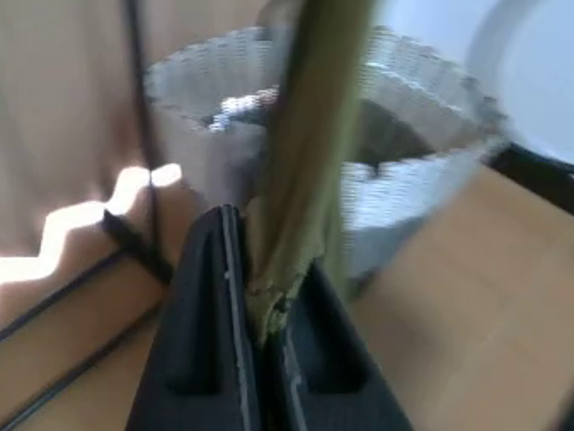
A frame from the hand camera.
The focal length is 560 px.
Prompt: Of the two, the spot at x=87, y=353 and the spot at x=431, y=281, which one is farther back? Tell me briefly.
Response: I think the spot at x=431, y=281.

Prompt: From this vantage point, how far off is the spot at x=70, y=133? Tell me briefly.
Response: 100.6 cm, roughly.

Prompt: Distance of the spot at x=402, y=264 relative to the spot at x=123, y=384? Tell me briefly.
Response: ~63.2 cm

